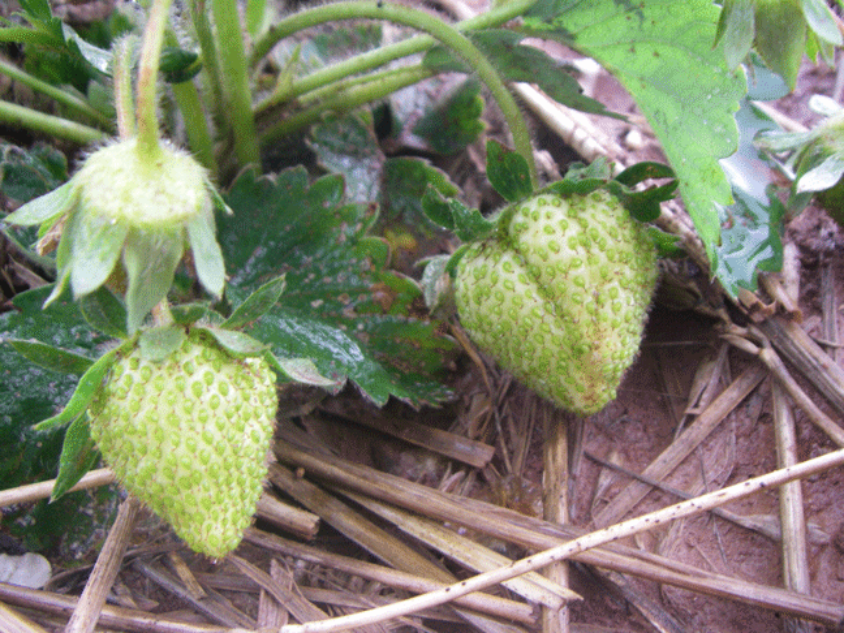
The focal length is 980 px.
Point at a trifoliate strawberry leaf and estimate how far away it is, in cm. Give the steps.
Position in the image: (330, 285)
Endpoints: (239, 179), (429, 400)
Size in the image = √((429 - 239)² + (400 - 179)²) = 291 px
Actual size ≈ 4.4 cm
Depth = focal length · actual size / size in the image = 980 · 4.4 / 291 = 14.8 cm
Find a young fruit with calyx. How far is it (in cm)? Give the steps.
Position in the image: (181, 416)
Endpoints: (59, 473), (311, 364)
Size in the image = √((311 - 59)² + (473 - 364)²) = 275 px
Actual size ≈ 3.1 cm
Depth = focal length · actual size / size in the image = 980 · 3.1 / 275 = 11.0 cm
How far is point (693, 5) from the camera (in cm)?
12.3
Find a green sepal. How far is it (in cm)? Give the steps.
Position in the image: (149, 272)
Endpoints: (132, 332), (159, 233)
Size in the image = √((159 - 132)² + (332 - 233)²) = 103 px
Actual size ≈ 1.1 cm
Depth = focal length · actual size / size in the image = 980 · 1.1 / 103 = 10.5 cm
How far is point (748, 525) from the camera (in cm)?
13.4
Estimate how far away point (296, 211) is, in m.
0.15
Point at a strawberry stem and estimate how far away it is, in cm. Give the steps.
Position in the image: (124, 89)
Endpoints: (123, 39), (125, 138)
Size in the image = √((125 - 123)² + (138 - 39)²) = 99 px
Actual size ≈ 1.2 cm
Depth = focal length · actual size / size in the image = 980 · 1.2 / 99 = 11.9 cm
